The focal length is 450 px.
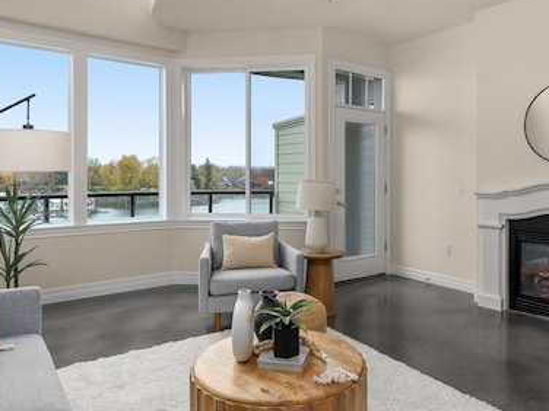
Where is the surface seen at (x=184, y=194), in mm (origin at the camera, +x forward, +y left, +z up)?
(5259, 996, 136)

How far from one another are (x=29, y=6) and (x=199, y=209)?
2547 millimetres

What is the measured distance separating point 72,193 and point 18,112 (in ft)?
2.90

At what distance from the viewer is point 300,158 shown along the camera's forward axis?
510 centimetres

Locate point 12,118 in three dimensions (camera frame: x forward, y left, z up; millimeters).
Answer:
(4356, 2381, 810)

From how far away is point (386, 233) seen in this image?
5.51 metres

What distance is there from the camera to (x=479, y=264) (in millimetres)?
4186

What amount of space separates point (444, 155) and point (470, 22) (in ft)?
4.66

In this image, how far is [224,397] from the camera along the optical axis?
1.74 meters

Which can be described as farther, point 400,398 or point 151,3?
point 151,3

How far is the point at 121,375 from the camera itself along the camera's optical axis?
290cm

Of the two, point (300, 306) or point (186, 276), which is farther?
point (186, 276)

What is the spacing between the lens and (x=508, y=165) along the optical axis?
3959mm

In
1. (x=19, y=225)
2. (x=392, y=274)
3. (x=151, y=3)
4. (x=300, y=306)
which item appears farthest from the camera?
(x=392, y=274)

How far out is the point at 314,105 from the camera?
4913 mm

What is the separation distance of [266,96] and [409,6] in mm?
1833

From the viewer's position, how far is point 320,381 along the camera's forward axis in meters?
1.81

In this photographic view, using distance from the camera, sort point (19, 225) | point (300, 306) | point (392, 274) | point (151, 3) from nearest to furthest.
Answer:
1. point (300, 306)
2. point (19, 225)
3. point (151, 3)
4. point (392, 274)

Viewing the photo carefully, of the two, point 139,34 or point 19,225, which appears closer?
point 19,225

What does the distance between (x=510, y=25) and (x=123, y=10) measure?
3.79 metres

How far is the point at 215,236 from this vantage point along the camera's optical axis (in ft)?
13.5

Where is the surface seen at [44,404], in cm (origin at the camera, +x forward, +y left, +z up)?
(174, 80, -69)

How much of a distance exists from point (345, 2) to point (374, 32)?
99cm
